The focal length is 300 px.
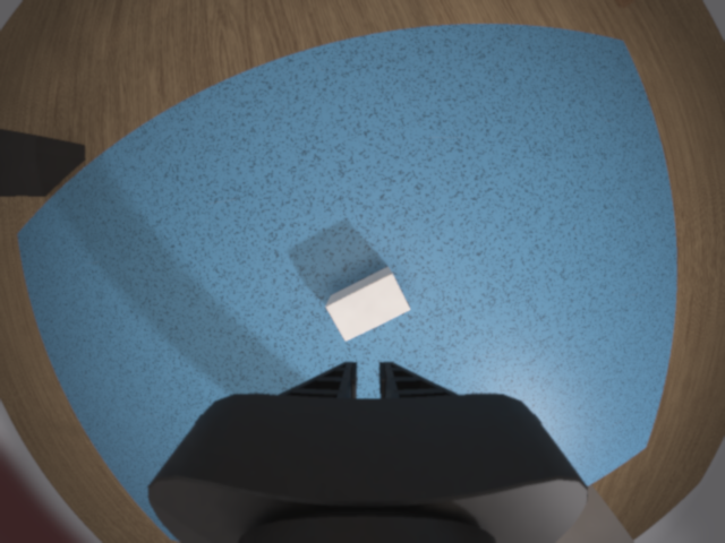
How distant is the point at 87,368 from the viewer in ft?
1.046

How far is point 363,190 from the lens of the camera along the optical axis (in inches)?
10.83

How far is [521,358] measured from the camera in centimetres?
30.1

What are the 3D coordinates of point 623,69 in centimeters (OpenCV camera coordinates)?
(38.3, -29.6, 23.5)

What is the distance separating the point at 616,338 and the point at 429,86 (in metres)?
0.406

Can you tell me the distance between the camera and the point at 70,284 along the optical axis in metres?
0.297

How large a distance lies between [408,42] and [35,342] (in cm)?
257.7

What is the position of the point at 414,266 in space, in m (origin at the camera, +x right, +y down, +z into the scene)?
(0.050, -0.005, 0.286)

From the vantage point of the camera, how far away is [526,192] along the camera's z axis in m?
0.272

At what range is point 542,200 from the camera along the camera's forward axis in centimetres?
27.3

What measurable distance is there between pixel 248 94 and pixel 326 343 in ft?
0.917

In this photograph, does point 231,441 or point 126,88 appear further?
point 126,88

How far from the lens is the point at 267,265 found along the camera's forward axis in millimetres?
288

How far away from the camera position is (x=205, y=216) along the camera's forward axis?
0.920 feet

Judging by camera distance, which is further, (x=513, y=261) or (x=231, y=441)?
(x=513, y=261)

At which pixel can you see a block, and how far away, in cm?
(367, 303), 25.0 cm

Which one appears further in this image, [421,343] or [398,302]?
[421,343]

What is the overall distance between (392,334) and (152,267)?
0.949ft
